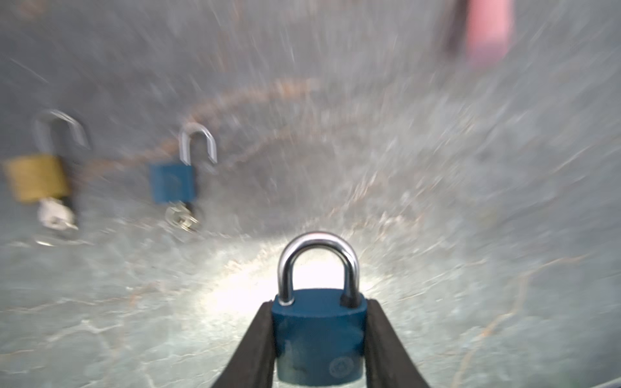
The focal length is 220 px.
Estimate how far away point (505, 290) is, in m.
0.210
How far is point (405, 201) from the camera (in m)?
0.186
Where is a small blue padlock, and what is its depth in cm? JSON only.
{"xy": [320, 317], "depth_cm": 7.9}
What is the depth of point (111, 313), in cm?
15.2
